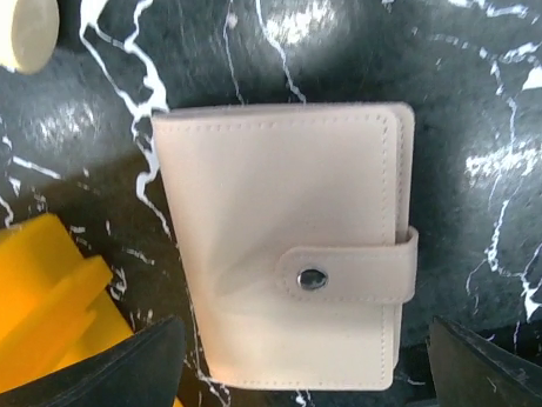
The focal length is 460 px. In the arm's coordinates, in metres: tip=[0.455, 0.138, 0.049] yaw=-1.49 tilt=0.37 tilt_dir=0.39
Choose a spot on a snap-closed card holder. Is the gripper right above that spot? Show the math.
Snap-closed card holder: pixel (286, 192)
Spot straight below the gripper: (307, 316)
Error right in the picture ≈ -0.008 m
Error up in the picture ≈ 0.043 m
Picture right, in the arm's axes = (cos(yaw), sin(yaw)) = (cos(-1.49), sin(-1.49)) = (0.081, -0.997)
Picture up, in the arm's axes = (-sin(yaw), cos(yaw)) = (0.997, 0.081)
Move = error right × picture right + error up × picture up = -0.008 × (0.081, -0.997) + 0.043 × (0.997, 0.081) = (0.042, 0.011) m
New position = tip + move = (0.455, 0.138) + (0.042, 0.011) = (0.497, 0.149) m
Length of the move = √(0.042² + 0.011²) = 0.043 m
Lined up (within 0.02 m)? 0.043 ≥ 0.02, so no
